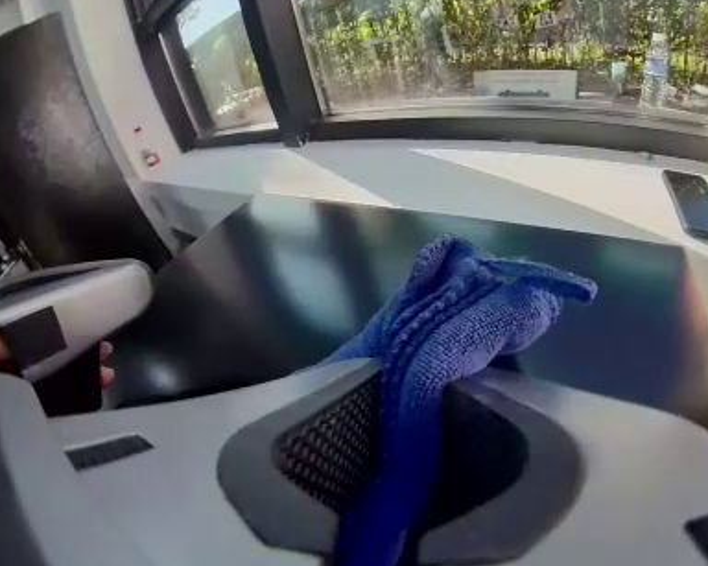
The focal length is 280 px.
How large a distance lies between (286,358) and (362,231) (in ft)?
0.368

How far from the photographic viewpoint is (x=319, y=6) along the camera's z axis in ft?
1.728

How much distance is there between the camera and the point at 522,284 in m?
0.090

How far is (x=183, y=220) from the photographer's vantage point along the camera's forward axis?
1.155 m

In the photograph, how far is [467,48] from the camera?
1.446 ft

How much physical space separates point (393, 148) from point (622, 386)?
603 mm

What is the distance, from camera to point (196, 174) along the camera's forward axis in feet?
2.910

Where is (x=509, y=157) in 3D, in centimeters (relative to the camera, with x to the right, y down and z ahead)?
(28.2, -22.3, 42.3)

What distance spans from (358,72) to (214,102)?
2.667 ft

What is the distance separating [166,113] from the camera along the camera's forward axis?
1.141 m

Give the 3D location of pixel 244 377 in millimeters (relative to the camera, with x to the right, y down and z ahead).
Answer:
(-65, 56, 167)

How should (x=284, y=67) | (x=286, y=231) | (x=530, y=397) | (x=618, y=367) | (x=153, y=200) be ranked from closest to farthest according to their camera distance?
(x=530, y=397) → (x=618, y=367) → (x=286, y=231) → (x=284, y=67) → (x=153, y=200)

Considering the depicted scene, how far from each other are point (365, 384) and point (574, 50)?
67.8 centimetres

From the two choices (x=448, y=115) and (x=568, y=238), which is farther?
(x=448, y=115)

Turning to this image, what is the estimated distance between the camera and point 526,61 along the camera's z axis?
0.393 m

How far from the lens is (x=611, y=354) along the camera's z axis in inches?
4.02

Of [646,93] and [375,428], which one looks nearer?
[375,428]
